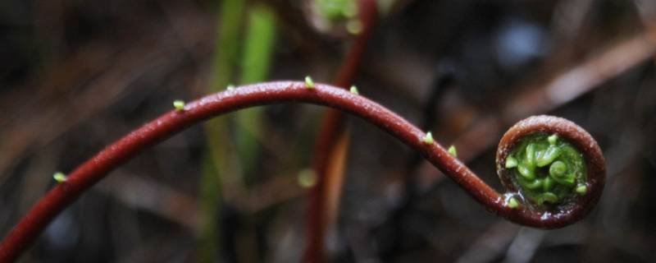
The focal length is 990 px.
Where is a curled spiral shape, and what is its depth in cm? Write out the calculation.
Pixel: (557, 158)
Edge pixels: (524, 119), (578, 219)
Size in the image = √((578 − 524)² + (219 − 119)²) = 114 px
True size ≈ 1.5 cm
Depth = focal length × true size / size in the image = 990 × 1.5 / 114 = 13.0 cm
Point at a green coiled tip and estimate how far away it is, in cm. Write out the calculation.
Pixel: (546, 168)
Edge pixels: (510, 152), (586, 187)
Size in the image = √((586 − 510)² + (187 − 152)²) = 84 px
True size ≈ 1.2 cm
Depth = focal length × true size / size in the image = 990 × 1.2 / 84 = 14.1 cm
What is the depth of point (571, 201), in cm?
13.7
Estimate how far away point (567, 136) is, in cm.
13.3
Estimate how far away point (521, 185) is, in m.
0.140
